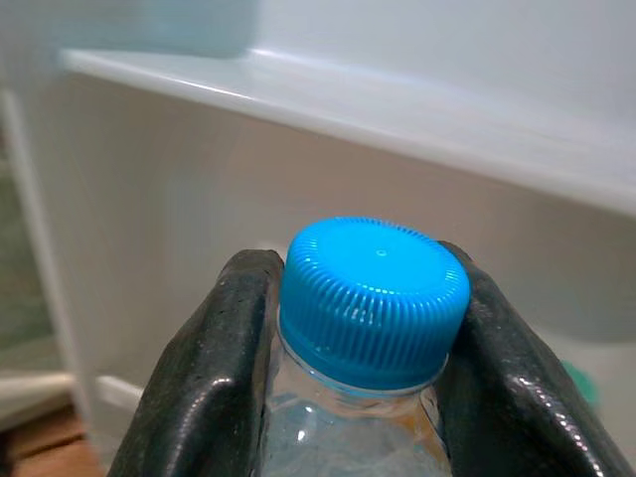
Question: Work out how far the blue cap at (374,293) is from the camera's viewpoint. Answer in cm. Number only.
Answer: 6.0

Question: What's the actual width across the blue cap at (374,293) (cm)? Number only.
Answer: 3.0

